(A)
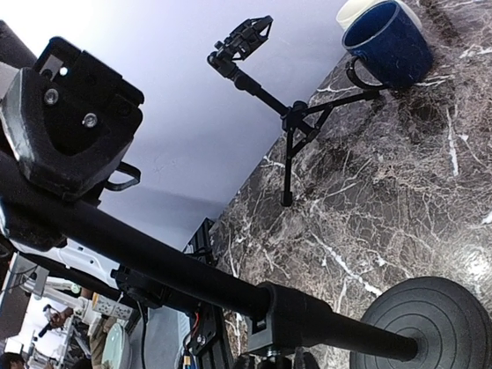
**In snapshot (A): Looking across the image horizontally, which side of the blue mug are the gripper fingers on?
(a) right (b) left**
b

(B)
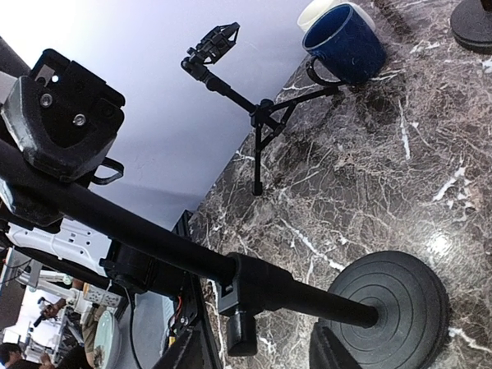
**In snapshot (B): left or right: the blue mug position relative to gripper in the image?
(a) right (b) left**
a

